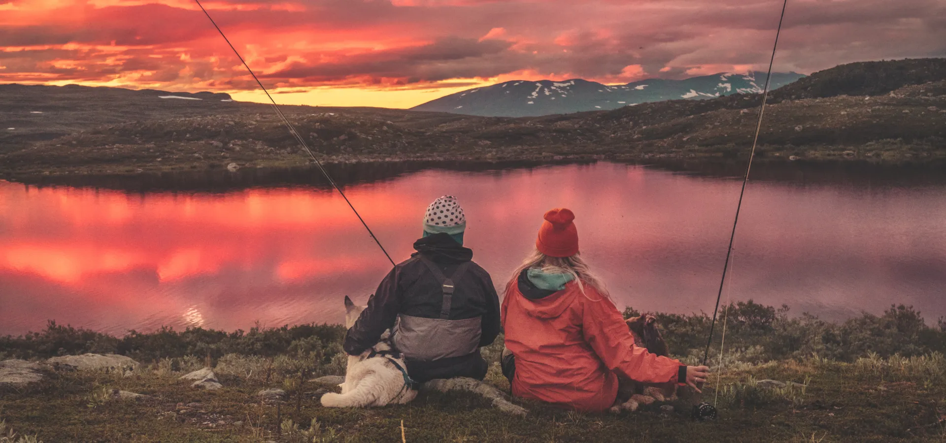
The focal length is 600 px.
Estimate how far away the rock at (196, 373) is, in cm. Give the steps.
Edge pixels: (179, 378), (213, 372)
Physical span: about 40.5 cm
Span in pixels = sqrt((213 - 179)^2 + (378 - 372)^2) = 35 px
Depth = focal length * physical span / span in pixels = 600 * 40.5 / 35 = 694.3 cm
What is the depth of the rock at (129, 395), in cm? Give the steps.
Edge pixels: (112, 392), (151, 398)
Physical span: about 36.7 cm
Span in pixels = sqrt((151 - 112)^2 + (398 - 392)^2) = 39 px
Depth = focal length * physical span / span in pixels = 600 * 36.7 / 39 = 564.6 cm
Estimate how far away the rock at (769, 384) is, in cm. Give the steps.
Edge pixels: (755, 381), (786, 385)
Physical span: about 31.9 cm
Span in pixels = sqrt((786 - 755)^2 + (385 - 381)^2) = 31 px
Depth = focal length * physical span / span in pixels = 600 * 31.9 / 31 = 617.4 cm
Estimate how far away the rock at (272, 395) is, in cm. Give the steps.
Edge pixels: (257, 395), (286, 393)
Physical span: about 28.6 cm
Span in pixels = sqrt((286 - 257)^2 + (395 - 393)^2) = 29 px
Depth = focal length * physical span / span in pixels = 600 * 28.6 / 29 = 591.7 cm
